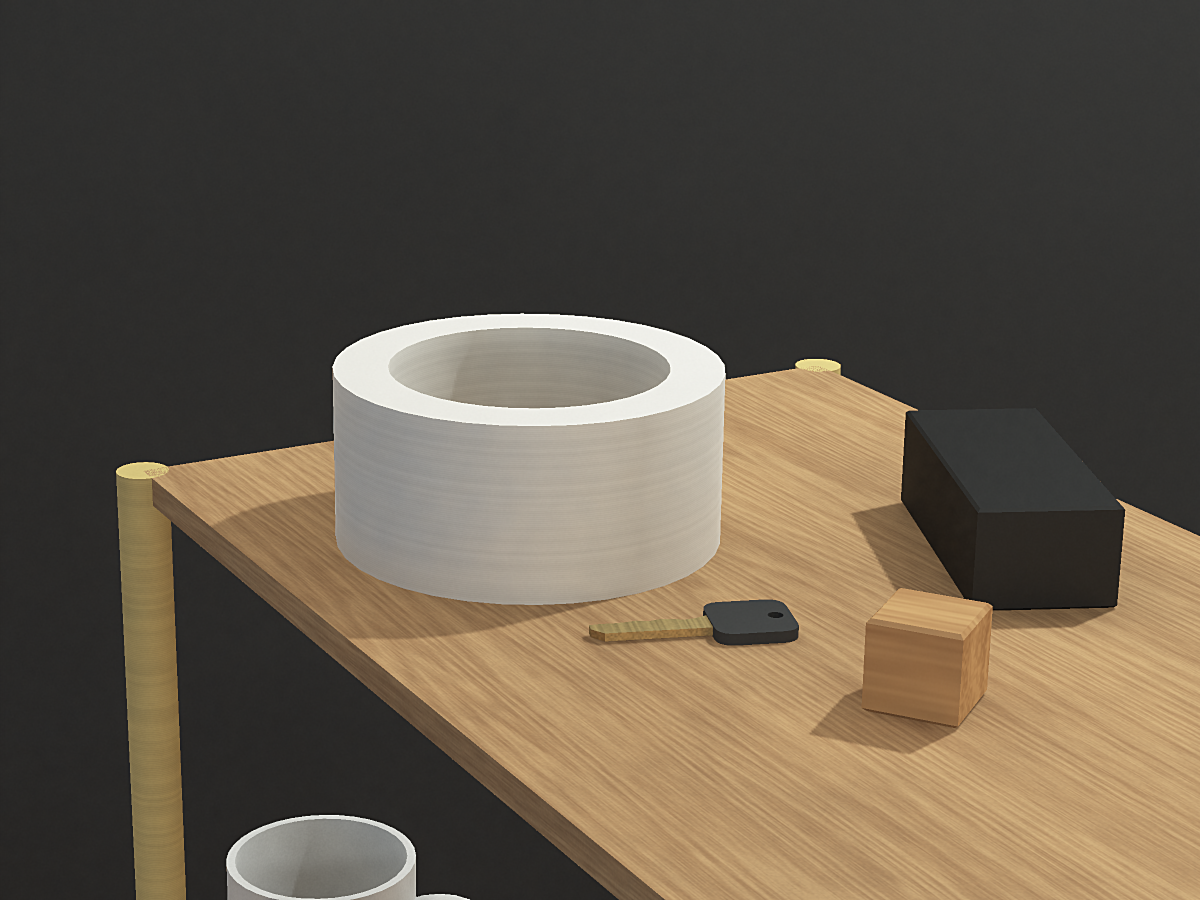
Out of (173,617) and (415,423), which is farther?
(173,617)

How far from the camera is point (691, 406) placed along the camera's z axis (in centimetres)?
66.0

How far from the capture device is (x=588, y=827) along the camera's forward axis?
1.759 feet

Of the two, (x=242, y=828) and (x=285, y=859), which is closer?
(x=285, y=859)

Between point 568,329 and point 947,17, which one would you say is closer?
point 568,329

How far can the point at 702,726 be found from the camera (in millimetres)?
585

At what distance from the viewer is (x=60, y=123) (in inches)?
47.29

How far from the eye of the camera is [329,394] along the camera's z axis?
1246 millimetres

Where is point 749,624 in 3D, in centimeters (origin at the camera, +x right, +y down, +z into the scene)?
(3.7, 4.3, 63.5)

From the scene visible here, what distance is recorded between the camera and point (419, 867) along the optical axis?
1.328 metres

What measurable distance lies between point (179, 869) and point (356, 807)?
53.3 centimetres

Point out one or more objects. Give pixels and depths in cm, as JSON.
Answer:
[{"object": "block", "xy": [926, 657], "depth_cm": 58.3}]

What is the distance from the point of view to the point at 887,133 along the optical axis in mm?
1211

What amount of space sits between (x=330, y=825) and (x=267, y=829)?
24mm

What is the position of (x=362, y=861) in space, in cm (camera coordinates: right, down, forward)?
(-8.6, 15.0, 93.2)

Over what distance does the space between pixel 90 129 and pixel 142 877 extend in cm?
51.4

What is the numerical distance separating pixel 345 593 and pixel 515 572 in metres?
0.045

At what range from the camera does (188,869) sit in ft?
4.349
